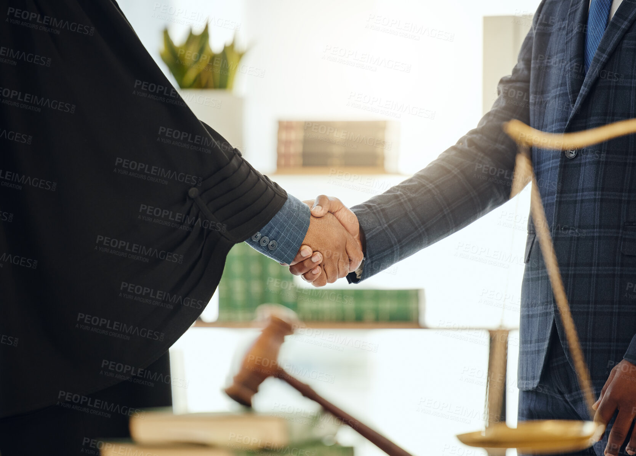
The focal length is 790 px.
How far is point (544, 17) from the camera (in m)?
1.02
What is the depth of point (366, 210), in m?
1.11
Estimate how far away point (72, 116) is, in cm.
84.4
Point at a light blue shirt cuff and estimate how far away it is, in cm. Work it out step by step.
Position in the image: (284, 231)
Edge pixels: (265, 255), (305, 204)
Span in pixels = sqrt((305 - 265)^2 + (255 - 204)^2) = 65 px
Physical span: about 8.4 cm
Distance from the camera = focal length * physical span / span in pixels = 790 * 8.4 / 65 = 102.1 cm
